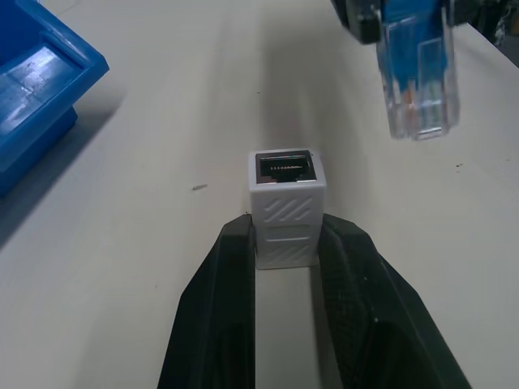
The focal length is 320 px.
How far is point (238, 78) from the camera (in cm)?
19.2
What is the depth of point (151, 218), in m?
0.123
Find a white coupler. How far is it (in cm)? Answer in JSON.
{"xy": [284, 207], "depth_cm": 8.7}
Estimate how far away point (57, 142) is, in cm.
16.4
